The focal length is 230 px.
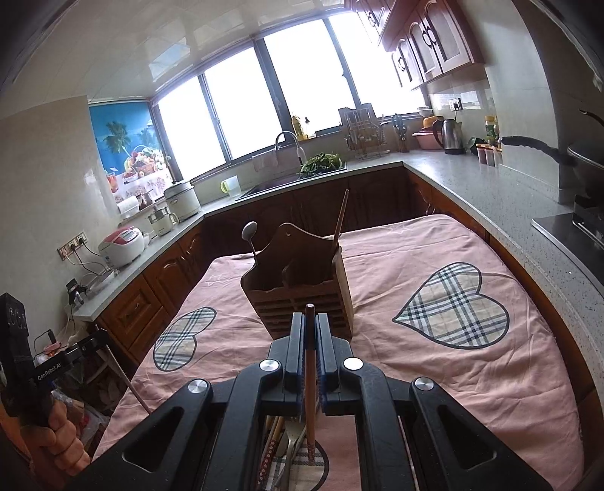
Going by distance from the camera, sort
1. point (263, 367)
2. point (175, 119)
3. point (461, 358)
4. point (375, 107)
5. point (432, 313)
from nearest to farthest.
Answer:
1. point (263, 367)
2. point (461, 358)
3. point (432, 313)
4. point (375, 107)
5. point (175, 119)

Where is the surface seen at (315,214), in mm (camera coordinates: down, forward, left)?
(-285, 1465, -57)

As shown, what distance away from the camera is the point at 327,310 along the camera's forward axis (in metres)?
0.333

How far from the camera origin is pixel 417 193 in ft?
3.519

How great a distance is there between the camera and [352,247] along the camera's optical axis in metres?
0.597

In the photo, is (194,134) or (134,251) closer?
(134,251)

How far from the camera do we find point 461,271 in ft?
1.215

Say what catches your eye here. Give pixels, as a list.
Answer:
- chopstick [310, 397]

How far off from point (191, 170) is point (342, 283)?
2.485m

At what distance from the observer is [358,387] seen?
6.5 cm

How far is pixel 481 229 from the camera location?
47.4cm

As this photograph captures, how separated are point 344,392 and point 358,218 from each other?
143.6cm

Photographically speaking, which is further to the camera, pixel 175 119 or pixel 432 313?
pixel 175 119

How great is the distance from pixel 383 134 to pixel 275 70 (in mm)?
1175

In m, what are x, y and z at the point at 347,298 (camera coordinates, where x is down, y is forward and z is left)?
(0.063, 0.363, -0.065)

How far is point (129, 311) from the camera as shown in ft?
2.931

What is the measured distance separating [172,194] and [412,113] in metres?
2.082

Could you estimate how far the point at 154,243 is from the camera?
133.2 cm
